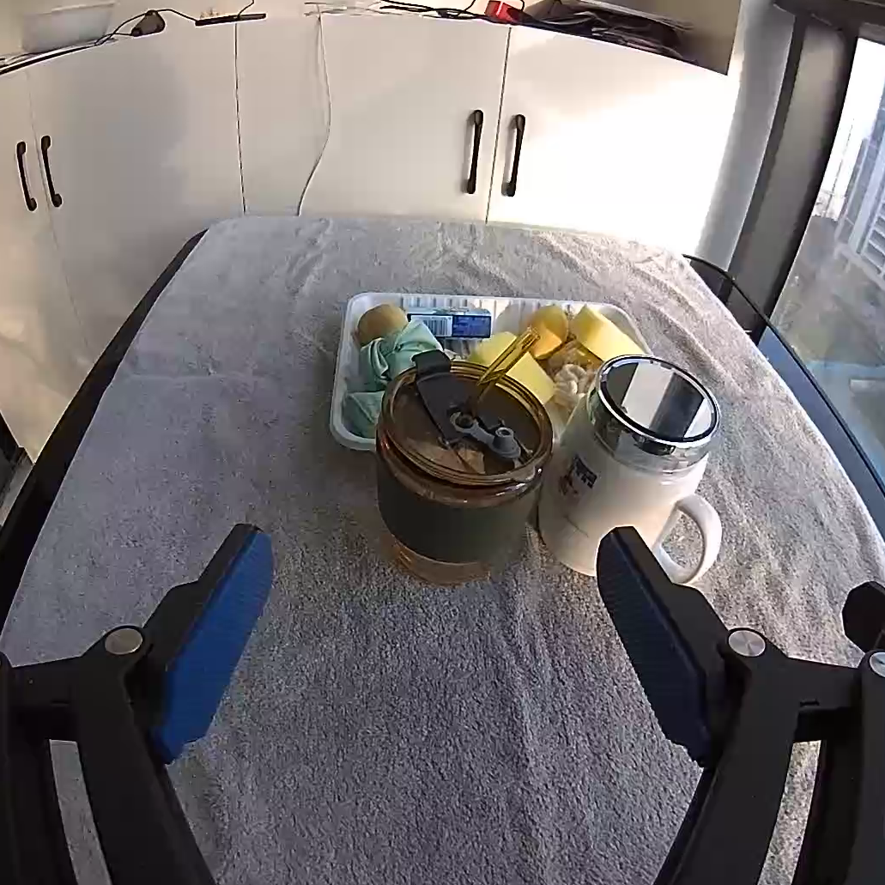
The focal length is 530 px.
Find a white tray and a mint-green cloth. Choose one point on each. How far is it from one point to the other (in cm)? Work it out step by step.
White tray: at (510, 310), depth ≈ 50.0 cm
Mint-green cloth: at (385, 356), depth ≈ 36.6 cm
Difference across the image ≈ 12.1 cm
Depth difference = 50.0 - 36.6 = 13.4 cm
Straight-line distance = √(difference across the image² + depth difference²) = √(12.1² + 13.4²) = 18.1 cm
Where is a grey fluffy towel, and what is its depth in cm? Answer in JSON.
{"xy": [419, 771], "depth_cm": 21.7}
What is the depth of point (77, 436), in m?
0.367
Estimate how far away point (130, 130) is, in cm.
64.8
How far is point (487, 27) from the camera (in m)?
0.592
